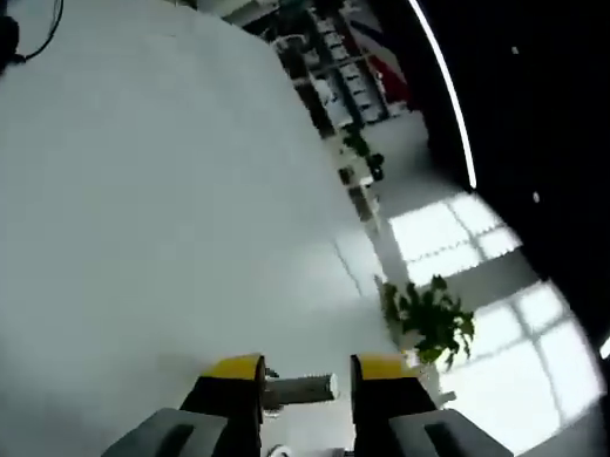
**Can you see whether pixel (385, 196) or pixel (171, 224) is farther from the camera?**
pixel (385, 196)

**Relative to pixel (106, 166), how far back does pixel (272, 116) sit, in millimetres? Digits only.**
344

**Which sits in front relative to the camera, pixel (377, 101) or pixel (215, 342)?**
pixel (215, 342)

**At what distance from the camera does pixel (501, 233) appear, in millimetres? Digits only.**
2963

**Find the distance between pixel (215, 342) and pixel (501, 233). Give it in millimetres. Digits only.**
4191

